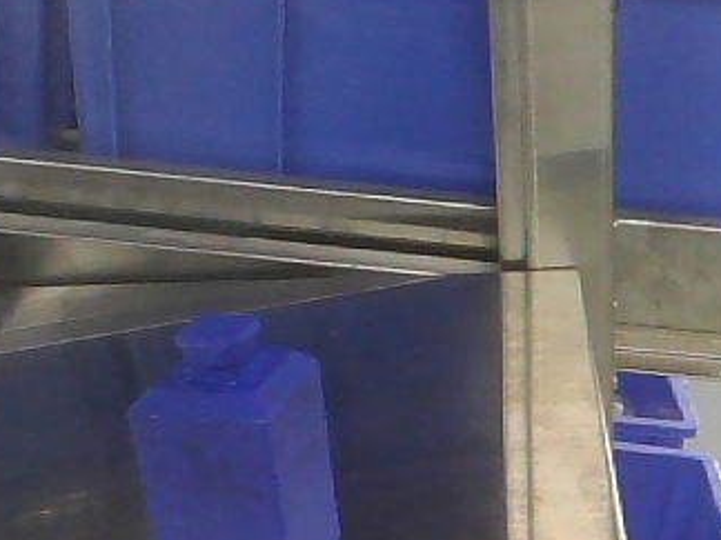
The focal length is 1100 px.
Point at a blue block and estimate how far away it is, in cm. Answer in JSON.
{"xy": [232, 430], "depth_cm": 31.4}
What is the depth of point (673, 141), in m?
0.64
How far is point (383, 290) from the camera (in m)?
0.59
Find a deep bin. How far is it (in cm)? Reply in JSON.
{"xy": [252, 41], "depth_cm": 62.6}
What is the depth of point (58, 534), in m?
0.38
